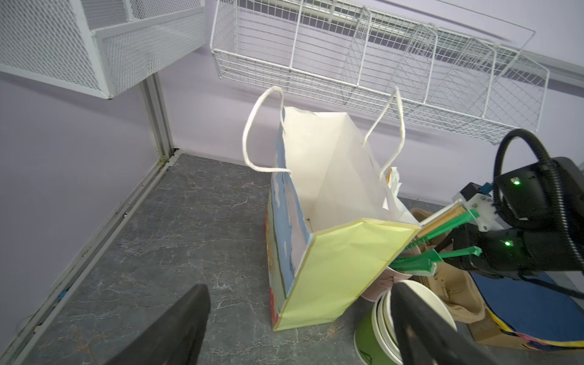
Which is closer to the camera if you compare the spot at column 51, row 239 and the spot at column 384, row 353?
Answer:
spot at column 384, row 353
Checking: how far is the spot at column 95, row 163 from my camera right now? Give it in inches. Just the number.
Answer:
15.8
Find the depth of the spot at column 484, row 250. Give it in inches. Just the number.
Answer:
12.6
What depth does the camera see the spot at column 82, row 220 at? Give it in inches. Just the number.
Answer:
15.5
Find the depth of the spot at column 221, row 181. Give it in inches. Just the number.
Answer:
21.3
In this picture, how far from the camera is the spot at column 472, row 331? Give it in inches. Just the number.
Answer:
15.7
